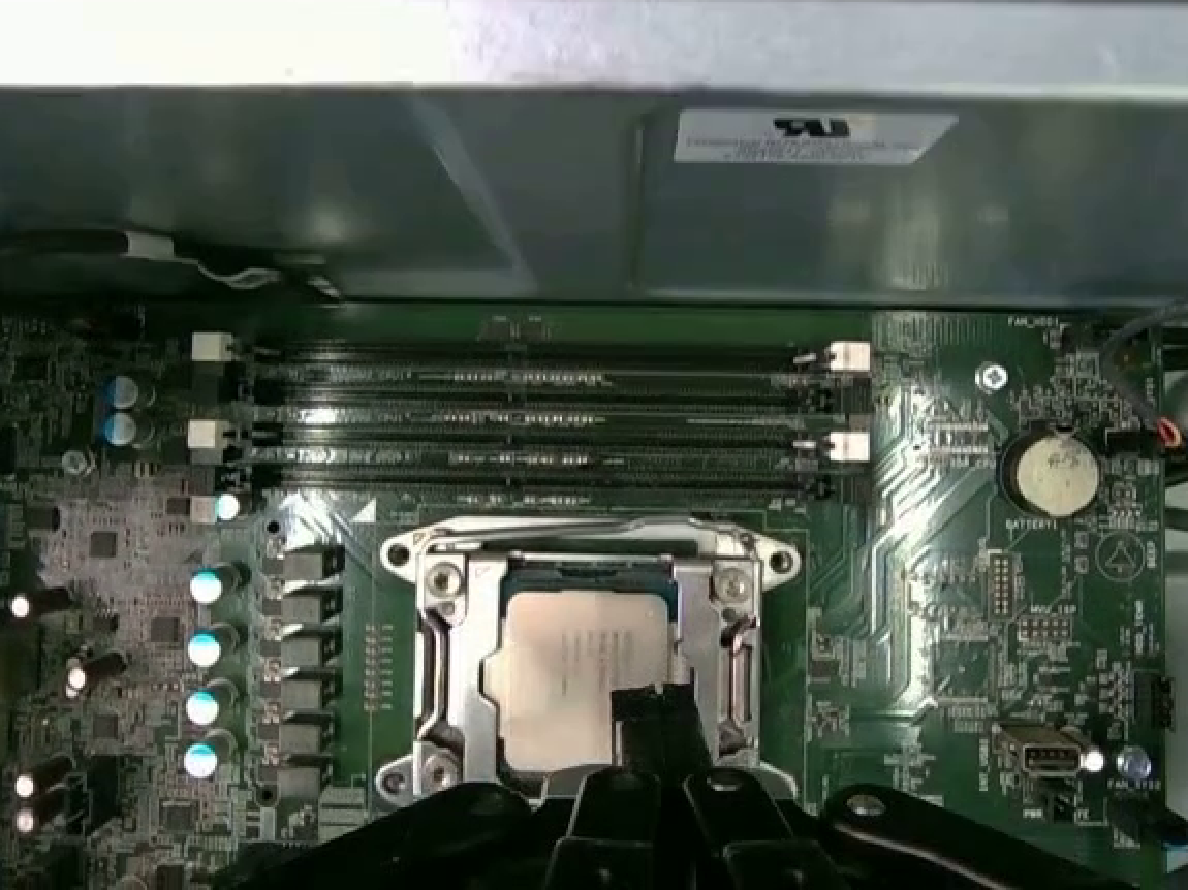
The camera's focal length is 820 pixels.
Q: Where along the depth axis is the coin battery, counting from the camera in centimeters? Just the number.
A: 19.7
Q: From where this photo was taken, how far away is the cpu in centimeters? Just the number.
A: 19.3
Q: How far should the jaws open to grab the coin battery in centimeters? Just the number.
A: 2.4
